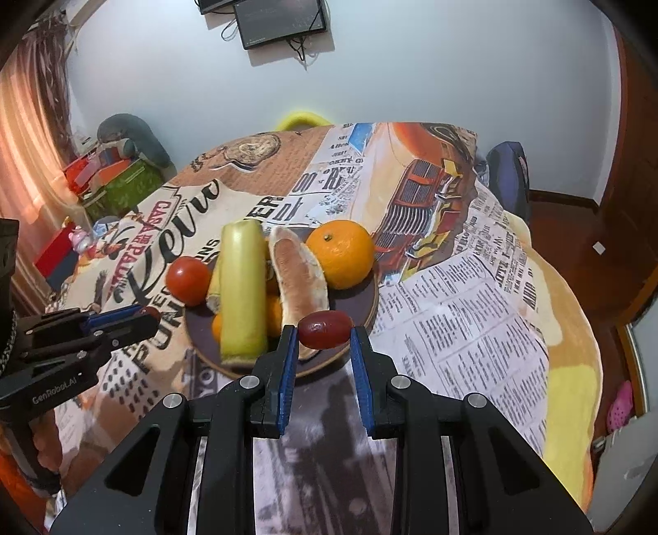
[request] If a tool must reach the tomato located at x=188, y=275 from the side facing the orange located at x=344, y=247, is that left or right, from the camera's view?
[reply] Right.
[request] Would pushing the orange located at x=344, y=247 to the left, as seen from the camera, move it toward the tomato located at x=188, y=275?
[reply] Yes.
